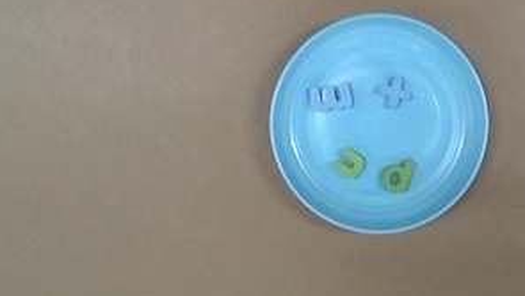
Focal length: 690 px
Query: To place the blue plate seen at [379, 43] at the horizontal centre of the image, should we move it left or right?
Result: left
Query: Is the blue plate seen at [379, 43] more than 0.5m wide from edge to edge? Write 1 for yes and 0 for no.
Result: 0
